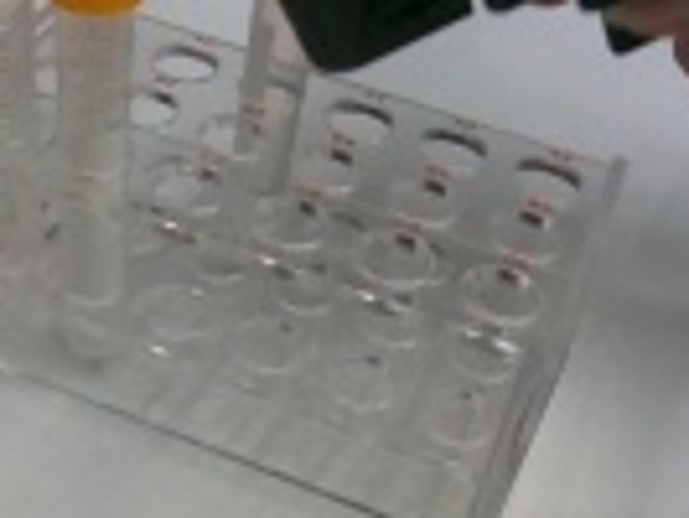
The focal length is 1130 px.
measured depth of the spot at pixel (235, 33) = 0.453 m
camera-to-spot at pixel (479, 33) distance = 0.483 m
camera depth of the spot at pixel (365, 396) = 0.259 m
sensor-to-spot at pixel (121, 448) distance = 0.282 m
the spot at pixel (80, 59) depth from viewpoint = 0.234 m
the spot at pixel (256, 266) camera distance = 0.244 m
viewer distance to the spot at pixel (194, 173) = 0.260 m
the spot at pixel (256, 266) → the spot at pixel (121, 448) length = 0.071 m
